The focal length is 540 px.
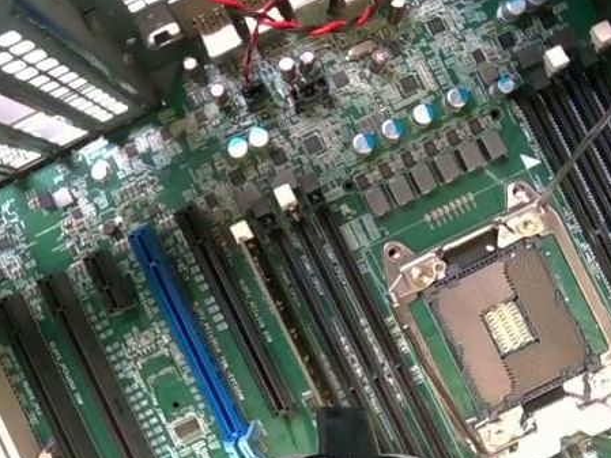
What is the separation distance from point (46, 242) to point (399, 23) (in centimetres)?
17.1

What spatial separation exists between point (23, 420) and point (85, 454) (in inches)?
1.13

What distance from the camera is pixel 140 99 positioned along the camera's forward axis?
0.205 metres

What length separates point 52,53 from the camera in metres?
0.142

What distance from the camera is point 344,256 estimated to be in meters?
0.212

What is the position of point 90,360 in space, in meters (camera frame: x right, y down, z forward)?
(-0.087, 0.054, 0.216)

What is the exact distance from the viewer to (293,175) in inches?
8.39

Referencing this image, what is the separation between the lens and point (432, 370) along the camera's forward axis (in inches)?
8.54

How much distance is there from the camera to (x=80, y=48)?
149 mm

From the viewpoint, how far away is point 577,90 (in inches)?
8.35

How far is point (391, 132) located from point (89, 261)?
12.9 centimetres

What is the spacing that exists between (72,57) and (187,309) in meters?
0.103

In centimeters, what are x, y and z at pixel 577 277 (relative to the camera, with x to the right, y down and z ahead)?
(11.0, 2.0, 21.7)

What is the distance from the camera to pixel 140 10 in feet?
0.597

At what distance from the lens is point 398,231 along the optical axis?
0.218 m

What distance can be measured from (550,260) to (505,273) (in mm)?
20

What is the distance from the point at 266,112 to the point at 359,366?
0.110 m

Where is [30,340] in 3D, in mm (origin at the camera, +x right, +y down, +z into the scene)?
(-110, 45, 212)
